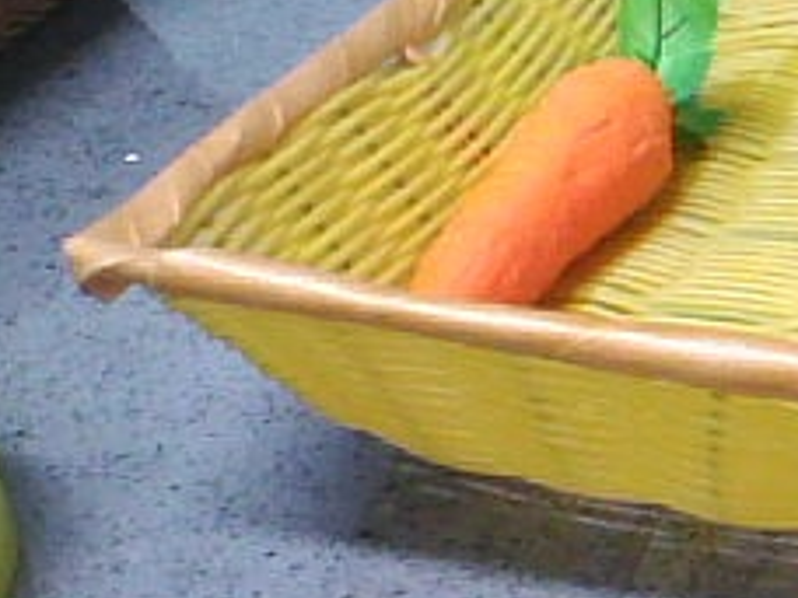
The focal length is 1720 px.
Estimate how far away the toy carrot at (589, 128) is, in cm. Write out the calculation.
True size: about 3.9 cm
Edges: (544, 97), (665, 180)
Size in pixels = sqrt((665 - 544)^2 + (180 - 97)^2) = 147 px
Distance from the camera = focal length * true size / size in pixels = 1720 * 3.9 / 147 = 45.6 cm
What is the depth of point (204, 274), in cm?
33.1
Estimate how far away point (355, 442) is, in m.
0.415
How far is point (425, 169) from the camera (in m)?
0.453
